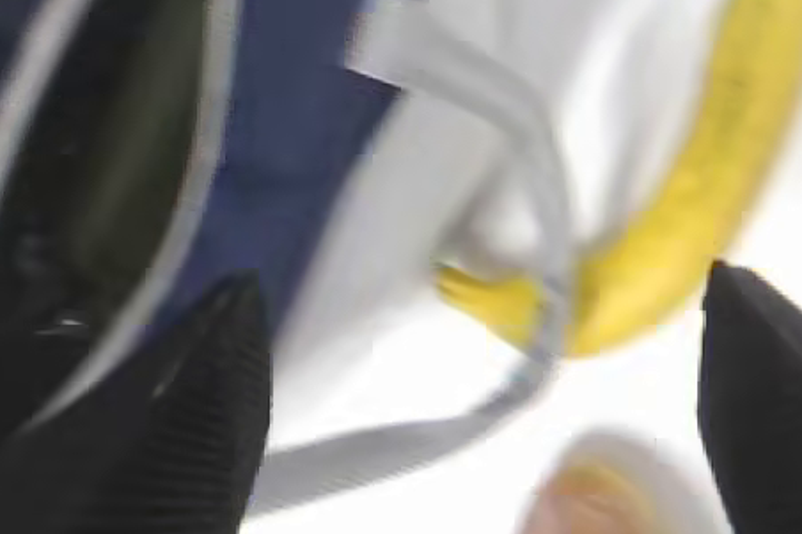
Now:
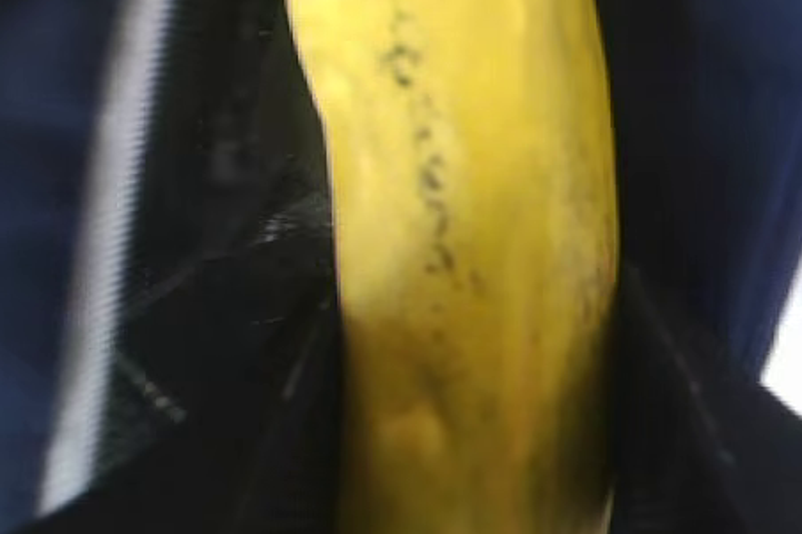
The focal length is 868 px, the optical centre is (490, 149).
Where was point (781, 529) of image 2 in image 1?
on the gripper
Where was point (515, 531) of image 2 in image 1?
out of view
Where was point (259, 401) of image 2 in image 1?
on the gripper
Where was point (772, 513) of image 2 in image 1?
on the gripper
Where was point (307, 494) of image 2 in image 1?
on the gripper
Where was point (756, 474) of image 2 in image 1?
on the gripper
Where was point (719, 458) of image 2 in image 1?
on the gripper
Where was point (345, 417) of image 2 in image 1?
on the gripper
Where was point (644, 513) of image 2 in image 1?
on the gripper
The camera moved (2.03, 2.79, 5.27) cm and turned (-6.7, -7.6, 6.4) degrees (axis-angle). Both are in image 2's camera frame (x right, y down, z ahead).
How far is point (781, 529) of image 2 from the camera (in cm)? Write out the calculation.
Match in image 1: it moves with the camera, so can't triangulate
Estimated depth ≈ 6.4 cm
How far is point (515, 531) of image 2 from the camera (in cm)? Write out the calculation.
Match in image 1: out of view, so can't triangulate
Estimated depth ≈ 8.7 cm
